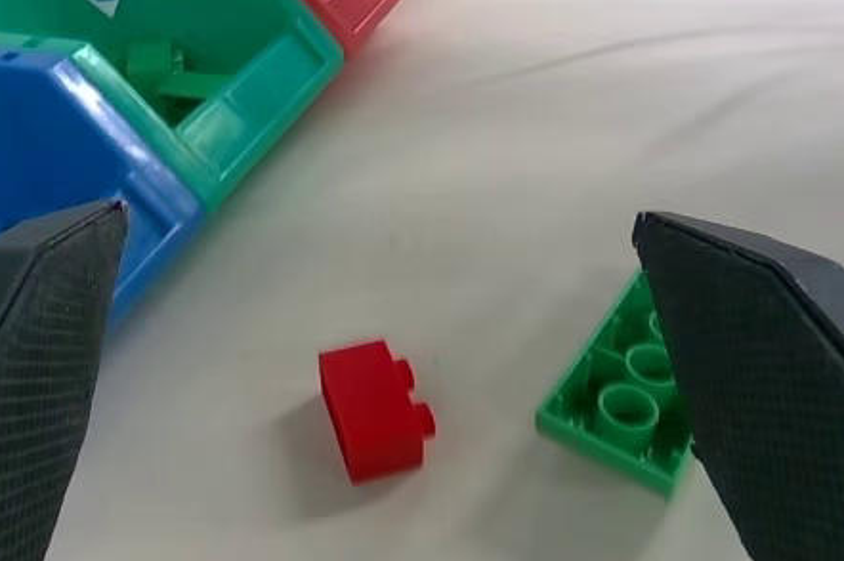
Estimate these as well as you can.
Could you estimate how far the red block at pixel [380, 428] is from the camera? 18.2 cm.
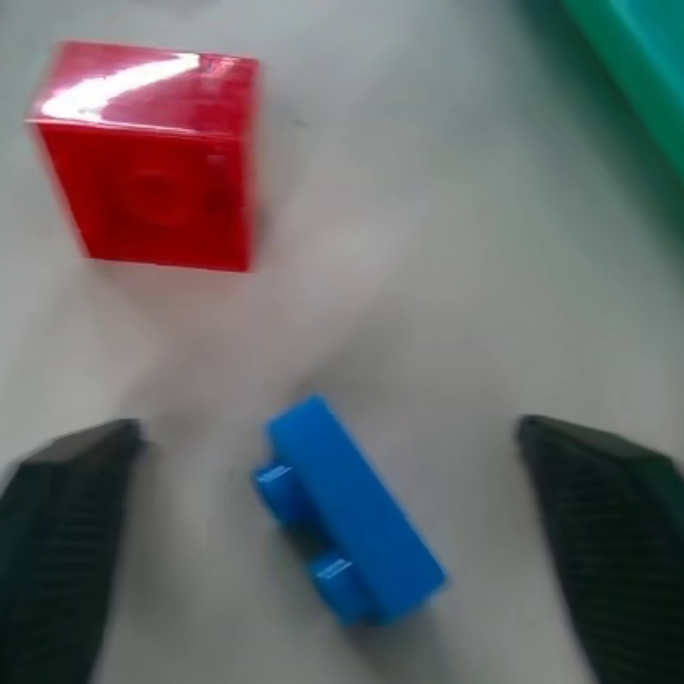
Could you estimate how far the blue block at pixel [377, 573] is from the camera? 8.4 cm.
